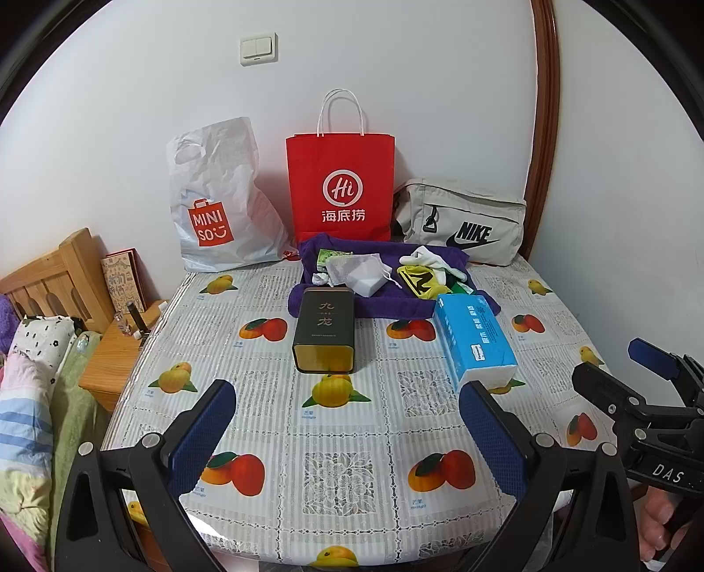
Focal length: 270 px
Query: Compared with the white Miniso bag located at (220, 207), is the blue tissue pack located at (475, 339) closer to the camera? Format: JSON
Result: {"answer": true}
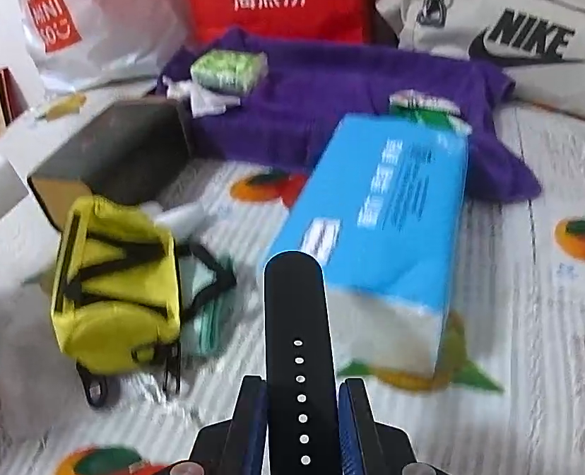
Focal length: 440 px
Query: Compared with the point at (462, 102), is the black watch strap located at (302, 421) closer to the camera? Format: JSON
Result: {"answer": true}
